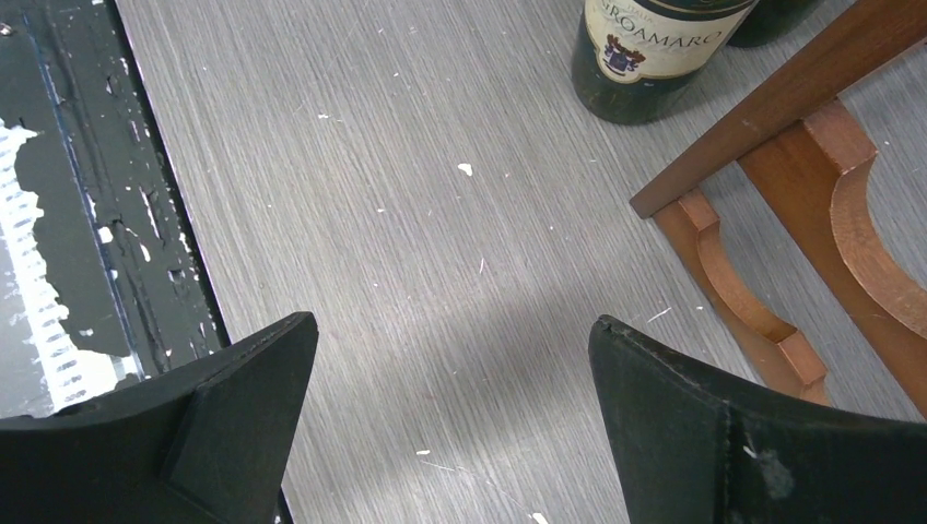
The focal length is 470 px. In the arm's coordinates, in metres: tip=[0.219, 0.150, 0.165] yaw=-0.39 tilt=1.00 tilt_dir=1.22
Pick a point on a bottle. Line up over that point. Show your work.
Bottle: at (648, 40)
Where the gripper would land: (467, 326)
Gap right in the image ≈ 0.085 m
Gap up in the image ≈ 0.127 m
Image right, in the arm's axes = (cos(yaw), sin(yaw)) = (cos(-0.39), sin(-0.39)) = (0.925, -0.380)
Image up, in the arm's axes = (-sin(yaw), cos(yaw)) = (0.380, 0.925)
Move = gap right · image right + gap up · image up = 0.085 · (0.925, -0.380) + 0.127 · (0.380, 0.925) = (0.127, 0.085) m
New position = tip + move = (0.219, 0.150) + (0.127, 0.085) = (0.346, 0.235) m
Distance to move = √(0.127² + 0.085²) = 0.153 m
Lined up before the move (within 0.02 m)? 0.153 ≥ 0.02, so no
